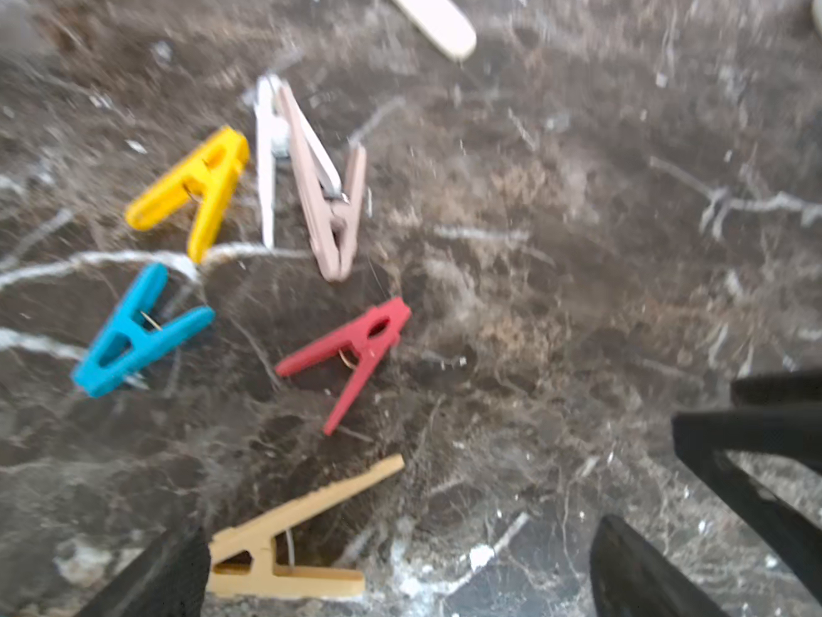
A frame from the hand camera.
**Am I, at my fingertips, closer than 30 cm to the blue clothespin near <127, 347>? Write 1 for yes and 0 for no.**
1

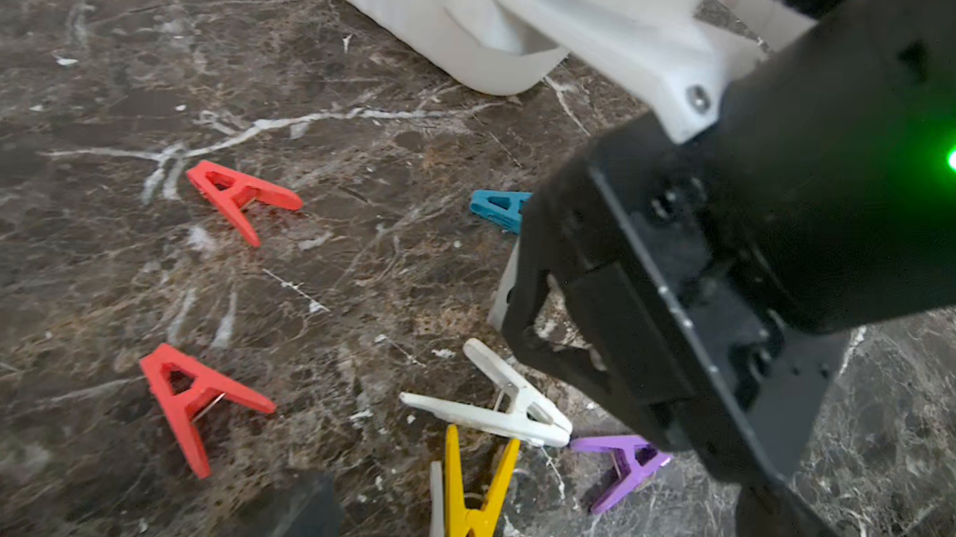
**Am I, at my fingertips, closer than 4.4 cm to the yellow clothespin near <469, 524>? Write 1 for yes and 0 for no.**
0

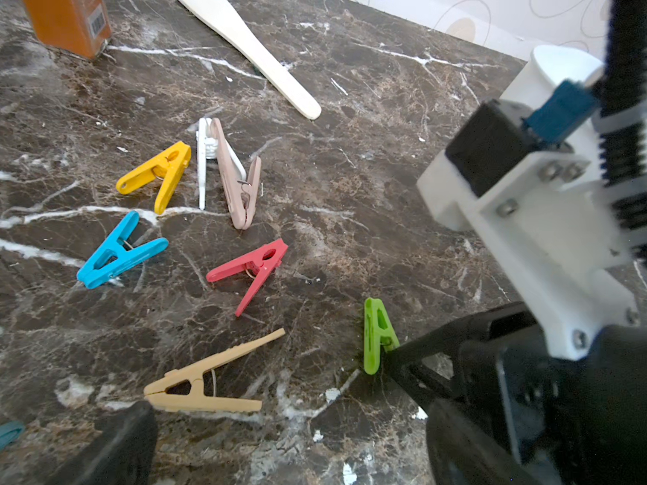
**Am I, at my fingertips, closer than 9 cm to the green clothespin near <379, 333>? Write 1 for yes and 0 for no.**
0

